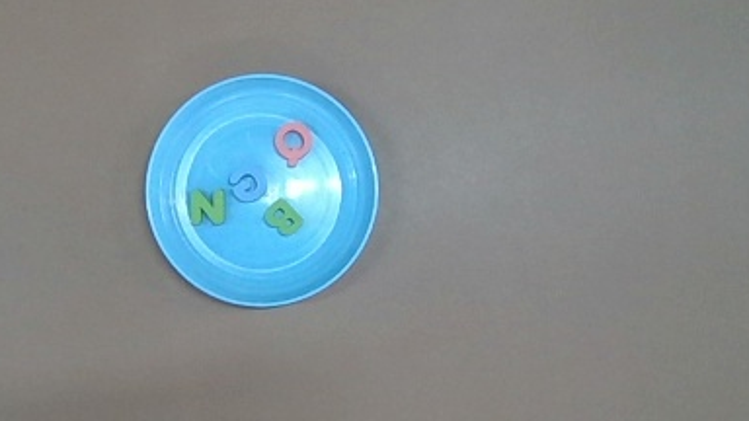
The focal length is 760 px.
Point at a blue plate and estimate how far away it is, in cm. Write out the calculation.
Location: (260, 178)
Opposite edges: (262, 75), (262, 306)
Size in pixels = 306 - 75 = 231 px
Actual size: about 19.9 cm
Depth = focal length * actual size / size in pixels = 760 * 19.9 / 231 = 65.5 cm
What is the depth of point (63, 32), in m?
0.67
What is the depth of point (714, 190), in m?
0.65
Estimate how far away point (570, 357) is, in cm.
65.4
